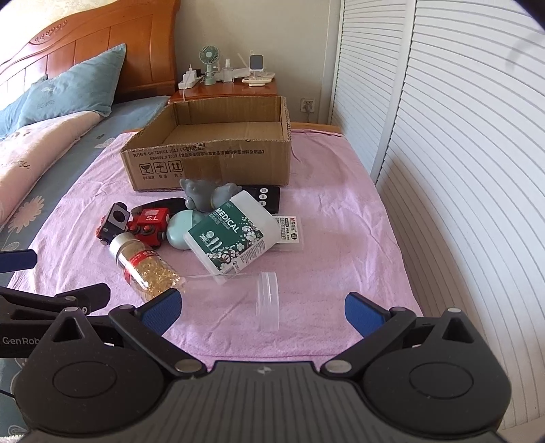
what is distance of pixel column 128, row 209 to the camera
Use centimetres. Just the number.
34.4
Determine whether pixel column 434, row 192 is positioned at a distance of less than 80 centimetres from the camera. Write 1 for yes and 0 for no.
1
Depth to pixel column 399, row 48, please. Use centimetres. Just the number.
50.3
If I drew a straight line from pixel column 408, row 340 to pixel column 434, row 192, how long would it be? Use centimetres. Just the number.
50.2
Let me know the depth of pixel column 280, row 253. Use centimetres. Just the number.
28.8
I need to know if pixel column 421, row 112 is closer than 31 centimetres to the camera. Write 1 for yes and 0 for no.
0
